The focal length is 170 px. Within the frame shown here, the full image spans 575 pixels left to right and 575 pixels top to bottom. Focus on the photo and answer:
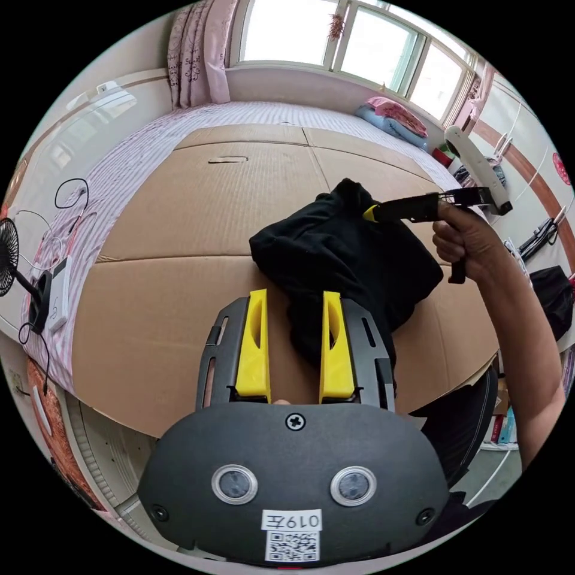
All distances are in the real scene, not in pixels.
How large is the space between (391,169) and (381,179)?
0.218 metres

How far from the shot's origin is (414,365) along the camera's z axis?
0.244 meters

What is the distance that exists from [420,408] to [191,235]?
22.12 inches

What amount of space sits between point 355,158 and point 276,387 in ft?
2.777

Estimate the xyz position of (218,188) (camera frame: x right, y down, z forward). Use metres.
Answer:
(-0.185, -0.265, 0.365)

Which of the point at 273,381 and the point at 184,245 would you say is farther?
the point at 184,245

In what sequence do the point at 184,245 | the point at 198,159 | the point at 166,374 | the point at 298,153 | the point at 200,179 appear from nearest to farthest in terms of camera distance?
1. the point at 166,374
2. the point at 184,245
3. the point at 200,179
4. the point at 198,159
5. the point at 298,153

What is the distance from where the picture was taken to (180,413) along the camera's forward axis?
0.563 feet

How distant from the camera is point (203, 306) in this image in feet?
0.791

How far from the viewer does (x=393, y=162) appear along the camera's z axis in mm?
650

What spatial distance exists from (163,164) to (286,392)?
2.678 ft

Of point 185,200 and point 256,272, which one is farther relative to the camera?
point 185,200

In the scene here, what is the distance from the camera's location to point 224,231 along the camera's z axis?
1.004ft

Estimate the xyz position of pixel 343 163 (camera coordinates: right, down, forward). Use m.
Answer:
(0.203, -0.487, 0.515)

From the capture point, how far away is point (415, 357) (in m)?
0.250

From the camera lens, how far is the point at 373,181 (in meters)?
0.483

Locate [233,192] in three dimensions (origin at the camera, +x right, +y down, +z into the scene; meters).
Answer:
(-0.141, -0.243, 0.361)

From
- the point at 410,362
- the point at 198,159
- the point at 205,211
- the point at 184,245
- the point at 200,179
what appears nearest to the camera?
the point at 410,362

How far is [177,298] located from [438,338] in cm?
51.4

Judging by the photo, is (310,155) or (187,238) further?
(310,155)

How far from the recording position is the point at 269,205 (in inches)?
13.84

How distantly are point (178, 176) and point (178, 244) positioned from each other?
312mm

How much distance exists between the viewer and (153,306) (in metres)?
0.226
